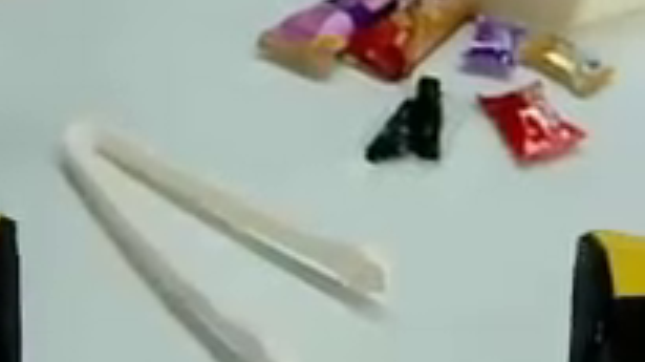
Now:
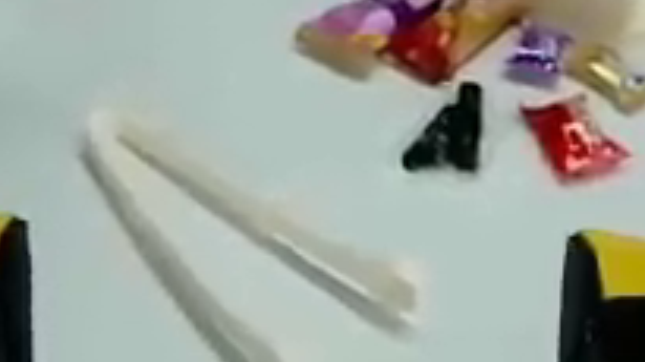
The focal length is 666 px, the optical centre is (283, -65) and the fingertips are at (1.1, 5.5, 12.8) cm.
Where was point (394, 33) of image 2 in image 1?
[353, 34]
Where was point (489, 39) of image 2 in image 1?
[445, 35]
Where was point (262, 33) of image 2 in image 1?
[225, 41]
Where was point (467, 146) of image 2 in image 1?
[428, 136]
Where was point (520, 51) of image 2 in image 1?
[476, 45]
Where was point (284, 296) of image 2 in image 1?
[261, 286]
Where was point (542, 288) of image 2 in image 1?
[527, 276]
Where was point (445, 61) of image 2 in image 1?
[403, 59]
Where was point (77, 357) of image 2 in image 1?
[62, 359]
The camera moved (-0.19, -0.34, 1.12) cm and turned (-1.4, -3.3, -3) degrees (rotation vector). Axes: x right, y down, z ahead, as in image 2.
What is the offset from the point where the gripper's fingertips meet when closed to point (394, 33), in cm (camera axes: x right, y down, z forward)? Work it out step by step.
In image 1: (353, 34)
Lens distortion: too large to triangulate
Estimated depth ≈ 29.5 cm
Right of the camera = (x - centre x) * depth / focal length = (394 - 283) * 29.5 / 666 = 4.9 cm
Down from the camera = (y - centre y) * depth / focal length = (33 - (-65)) * 29.5 / 666 = 4.3 cm
Offset = (right, down, depth) - fingertips = (4.9, 4.3, 29.5) - (1.1, 5.5, 12.8) = (3.8, -1.2, 16.7) cm
Would closing now pinch that exact spot? no
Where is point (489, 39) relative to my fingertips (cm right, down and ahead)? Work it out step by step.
In image 1: (445, 35)
Lens distortion: too large to triangulate
Estimated depth ≈ 29.9 cm
Right of the camera ≈ 9.7 cm
Down from the camera ≈ 4.9 cm
Offset = (right, down, depth) - fingertips = (9.7, 4.9, 29.9) - (1.1, 5.5, 12.8) = (8.6, -0.6, 17.1) cm
Would closing now pinch that exact spot? no
